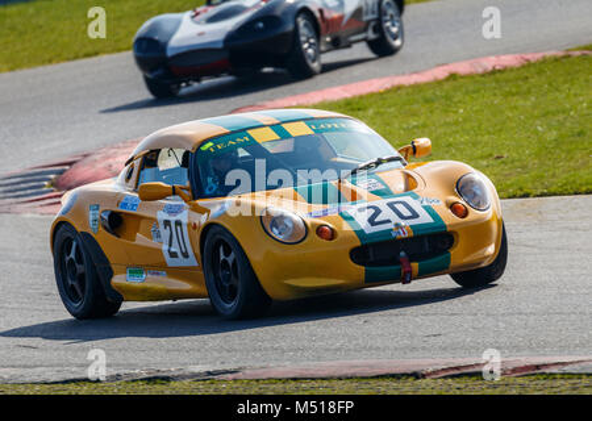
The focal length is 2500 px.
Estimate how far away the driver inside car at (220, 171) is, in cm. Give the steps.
Opposite edges: (237, 150), (204, 196)
True span ≈ 37.2 cm
Span in pixels = √((237 − 204)² + (196 − 150)²) = 57 px
Distance = focal length × true span ÷ span in pixels = 2500 × 37.2 ÷ 57 = 1631.6 cm
